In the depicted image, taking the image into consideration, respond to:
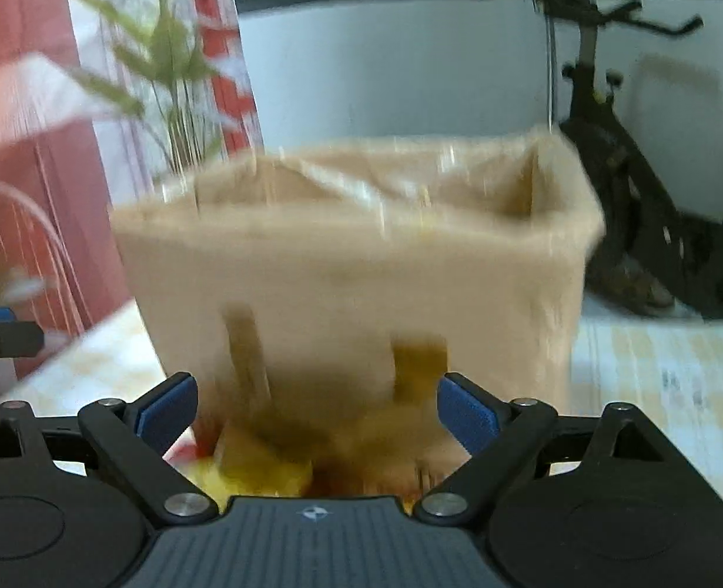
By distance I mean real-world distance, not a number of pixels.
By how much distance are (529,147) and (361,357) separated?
0.210 metres

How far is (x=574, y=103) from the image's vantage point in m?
1.113

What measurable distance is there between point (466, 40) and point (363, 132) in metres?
0.499

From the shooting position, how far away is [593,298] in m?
1.340

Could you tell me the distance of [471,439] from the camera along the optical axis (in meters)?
0.104

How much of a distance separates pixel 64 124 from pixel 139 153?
0.494 ft

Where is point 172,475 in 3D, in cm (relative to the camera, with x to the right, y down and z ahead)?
(-3.0, 3.0, 6.2)

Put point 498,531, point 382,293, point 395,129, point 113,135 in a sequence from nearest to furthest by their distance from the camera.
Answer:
point 498,531 → point 382,293 → point 113,135 → point 395,129

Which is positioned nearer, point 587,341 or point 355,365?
point 355,365

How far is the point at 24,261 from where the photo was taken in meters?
0.492

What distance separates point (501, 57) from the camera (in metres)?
1.321

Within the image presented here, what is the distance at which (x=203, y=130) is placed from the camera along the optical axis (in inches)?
29.52

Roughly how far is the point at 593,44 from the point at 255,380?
4.081ft

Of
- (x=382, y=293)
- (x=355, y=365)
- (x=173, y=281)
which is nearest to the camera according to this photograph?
(x=382, y=293)

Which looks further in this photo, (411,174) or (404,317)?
(411,174)

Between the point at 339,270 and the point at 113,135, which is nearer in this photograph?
the point at 339,270

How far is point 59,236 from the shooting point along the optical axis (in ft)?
1.763

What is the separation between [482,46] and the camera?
4.208 feet

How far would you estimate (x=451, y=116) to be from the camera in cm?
133.7

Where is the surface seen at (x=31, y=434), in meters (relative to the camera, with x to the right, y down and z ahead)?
(-0.062, 0.028, 0.063)

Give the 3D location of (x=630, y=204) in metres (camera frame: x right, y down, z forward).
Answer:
(0.785, -0.243, 1.078)

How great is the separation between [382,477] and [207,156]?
0.698 meters

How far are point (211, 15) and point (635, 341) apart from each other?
886 mm
